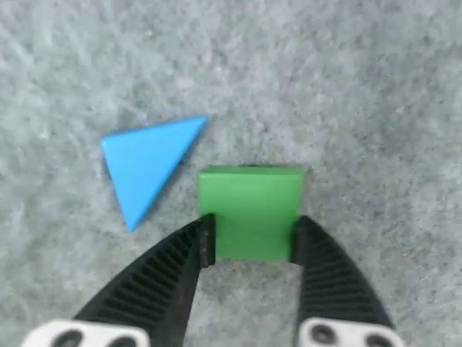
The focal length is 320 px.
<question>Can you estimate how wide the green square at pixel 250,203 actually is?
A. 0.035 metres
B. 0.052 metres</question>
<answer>A</answer>
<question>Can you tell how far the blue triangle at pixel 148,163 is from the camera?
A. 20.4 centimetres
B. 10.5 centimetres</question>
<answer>B</answer>
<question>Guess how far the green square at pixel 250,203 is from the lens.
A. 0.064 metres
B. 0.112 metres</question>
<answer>B</answer>
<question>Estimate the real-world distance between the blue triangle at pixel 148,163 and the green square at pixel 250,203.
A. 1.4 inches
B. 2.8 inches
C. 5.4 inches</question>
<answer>A</answer>
